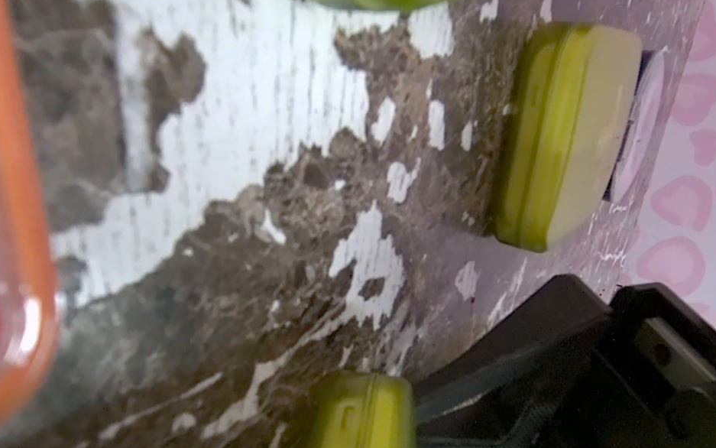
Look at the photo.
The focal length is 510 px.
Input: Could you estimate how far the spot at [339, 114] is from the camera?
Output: Looks like 10.2 cm.
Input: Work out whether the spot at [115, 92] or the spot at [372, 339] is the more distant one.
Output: That would be the spot at [372, 339].
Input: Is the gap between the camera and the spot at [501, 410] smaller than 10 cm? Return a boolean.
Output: False
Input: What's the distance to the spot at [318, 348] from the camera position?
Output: Estimated at 11.4 cm.
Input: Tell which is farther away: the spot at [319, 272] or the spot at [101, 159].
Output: The spot at [319, 272] is the farther one.
